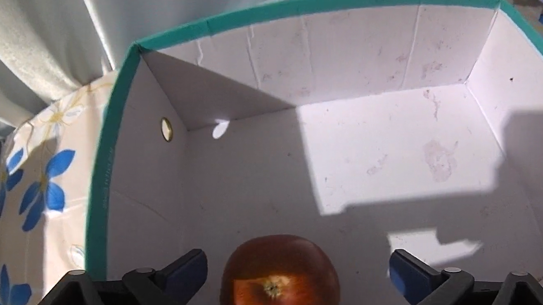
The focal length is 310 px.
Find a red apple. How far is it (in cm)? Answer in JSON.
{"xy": [280, 286], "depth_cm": 14.8}
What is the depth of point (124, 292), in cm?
8.2
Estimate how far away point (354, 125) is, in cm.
25.7
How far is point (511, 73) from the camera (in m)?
0.199
